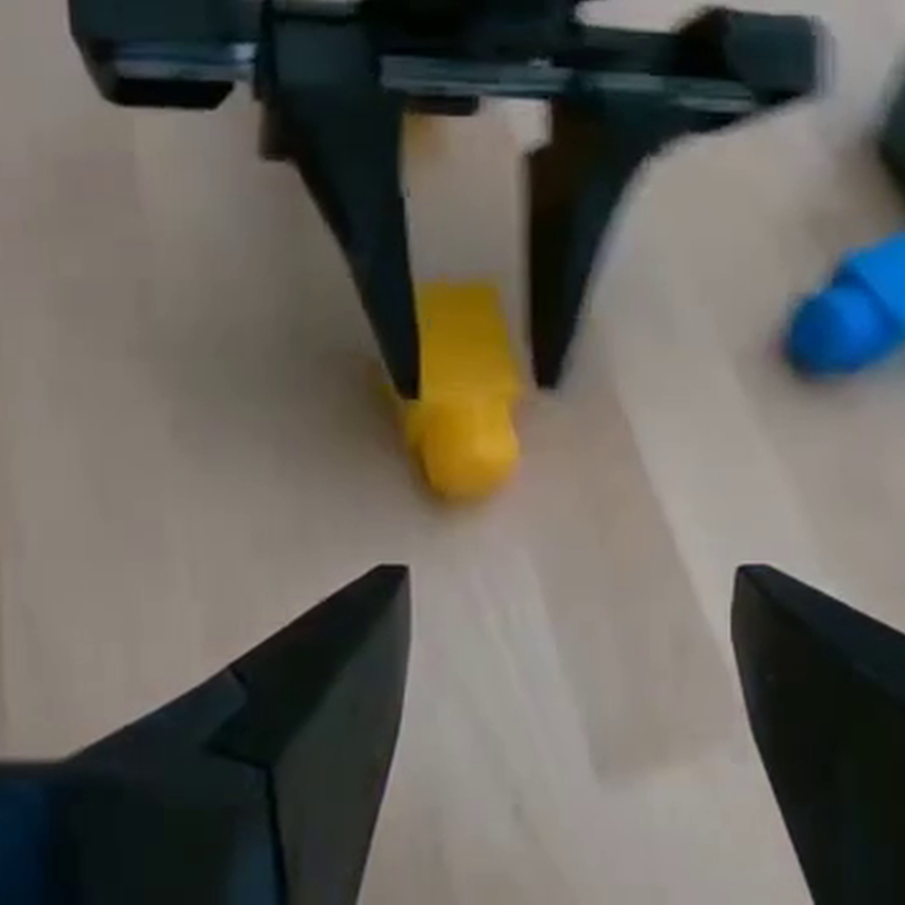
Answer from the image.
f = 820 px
How far ahead along the tool axis is the blue block near (896, 289) from the TCP? Answer in cm. Leave out the unit.
=> 18.6
is the yellow block near (456, 420) more right than the gripper fingers
Yes or no?
=> No
Compute the distance along the gripper's forward axis from the finger tips to the yellow block near (456, 420). Answer in cm. Leave out the unit.
=> 12.0
Where's the blue block near (896, 289) relative to the claw, left or right?
=> right
